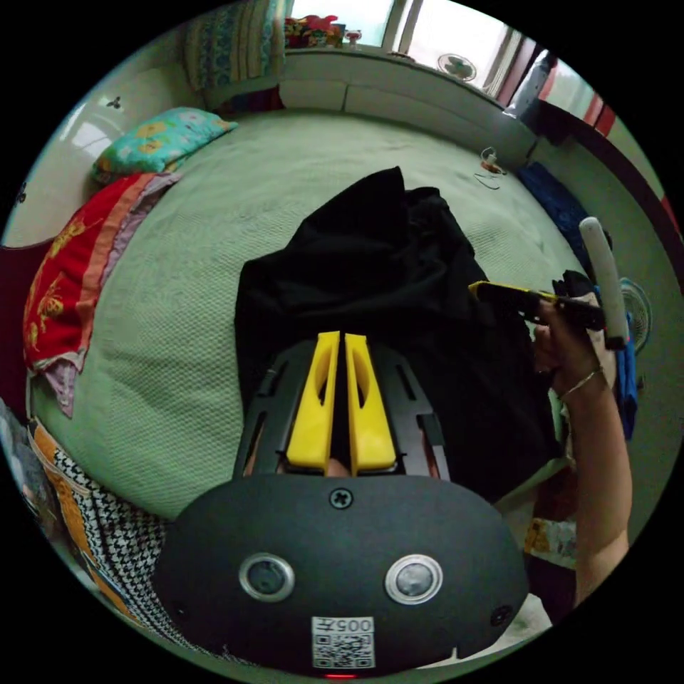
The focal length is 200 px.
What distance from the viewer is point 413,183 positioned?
49.7cm

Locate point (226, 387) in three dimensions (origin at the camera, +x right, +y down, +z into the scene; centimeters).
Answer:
(-18.4, 6.1, 27.5)

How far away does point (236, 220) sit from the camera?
36.2 centimetres

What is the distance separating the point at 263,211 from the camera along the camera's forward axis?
0.371 m

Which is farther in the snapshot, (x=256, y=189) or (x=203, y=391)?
(x=256, y=189)

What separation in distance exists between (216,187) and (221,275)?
0.383 metres

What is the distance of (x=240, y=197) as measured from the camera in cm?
38.9

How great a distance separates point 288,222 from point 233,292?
19.2cm

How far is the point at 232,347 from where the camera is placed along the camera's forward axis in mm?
286

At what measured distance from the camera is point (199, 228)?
1.157 feet

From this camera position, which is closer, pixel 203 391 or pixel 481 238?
pixel 203 391

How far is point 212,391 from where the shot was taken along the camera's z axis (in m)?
0.271

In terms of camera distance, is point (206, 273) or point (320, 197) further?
point (320, 197)

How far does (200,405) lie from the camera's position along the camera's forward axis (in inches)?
10.31

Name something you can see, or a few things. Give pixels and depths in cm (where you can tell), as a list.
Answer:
- black t-shirt (370, 263)
- teal pillow (159, 139)
- red blanket (71, 278)
- cable (491, 167)
- green bed (298, 178): 42.1 cm

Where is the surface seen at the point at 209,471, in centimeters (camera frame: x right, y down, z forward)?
(-21.6, 19.7, 24.0)

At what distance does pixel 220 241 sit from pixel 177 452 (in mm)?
415

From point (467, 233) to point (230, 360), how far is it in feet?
2.101
